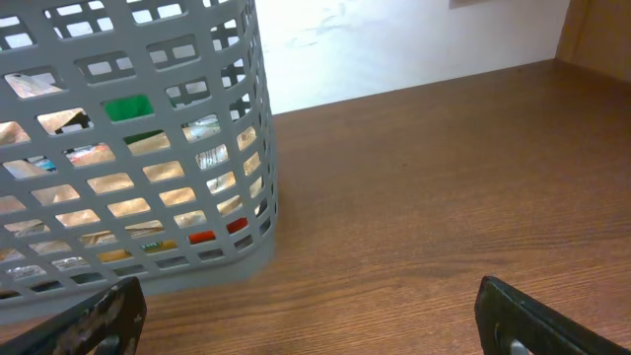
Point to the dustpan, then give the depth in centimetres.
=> dustpan not visible
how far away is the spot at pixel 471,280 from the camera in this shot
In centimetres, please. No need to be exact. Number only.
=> 27
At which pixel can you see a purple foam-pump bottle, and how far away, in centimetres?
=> not in view
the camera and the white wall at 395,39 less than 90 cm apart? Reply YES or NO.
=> YES
